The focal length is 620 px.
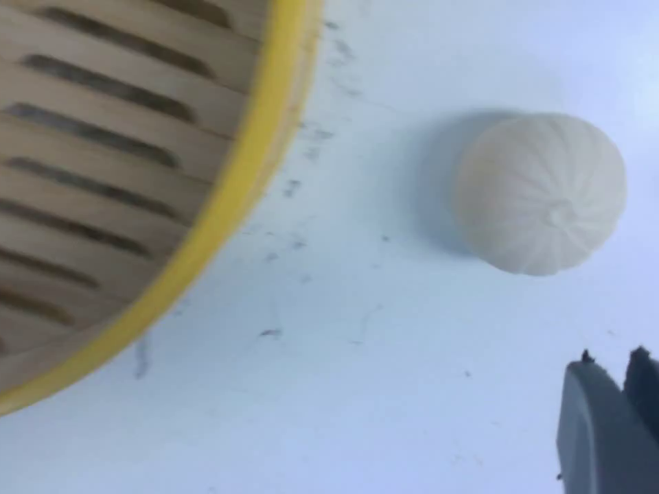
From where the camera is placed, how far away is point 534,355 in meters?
0.220

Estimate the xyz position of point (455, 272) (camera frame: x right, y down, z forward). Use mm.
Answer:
(44, 9, 214)

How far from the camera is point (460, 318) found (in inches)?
8.58

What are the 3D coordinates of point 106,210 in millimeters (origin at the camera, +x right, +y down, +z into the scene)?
(-64, -11, 185)

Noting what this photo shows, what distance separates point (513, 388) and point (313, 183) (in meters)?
0.104

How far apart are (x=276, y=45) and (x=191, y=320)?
0.383 ft

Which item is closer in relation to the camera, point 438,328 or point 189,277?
point 189,277

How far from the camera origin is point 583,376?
10.0 centimetres

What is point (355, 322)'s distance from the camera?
0.721 feet

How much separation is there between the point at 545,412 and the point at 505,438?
18 mm

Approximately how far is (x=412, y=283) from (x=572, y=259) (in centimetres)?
5.7

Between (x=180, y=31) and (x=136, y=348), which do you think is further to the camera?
(x=136, y=348)

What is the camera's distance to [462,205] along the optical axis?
0.615 ft

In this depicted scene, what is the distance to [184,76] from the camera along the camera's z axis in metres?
0.176

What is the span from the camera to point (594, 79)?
0.198 m

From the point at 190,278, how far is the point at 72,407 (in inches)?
4.47

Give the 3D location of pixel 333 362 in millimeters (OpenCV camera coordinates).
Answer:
(2, 42, 224)

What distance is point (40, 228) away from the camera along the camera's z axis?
188 millimetres

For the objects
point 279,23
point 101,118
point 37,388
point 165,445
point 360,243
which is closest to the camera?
point 279,23

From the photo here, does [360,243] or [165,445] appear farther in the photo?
[165,445]

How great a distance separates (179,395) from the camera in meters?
0.229

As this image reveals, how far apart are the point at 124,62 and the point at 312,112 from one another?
5.8 cm

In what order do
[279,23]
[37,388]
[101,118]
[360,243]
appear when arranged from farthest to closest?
[360,243], [101,118], [37,388], [279,23]
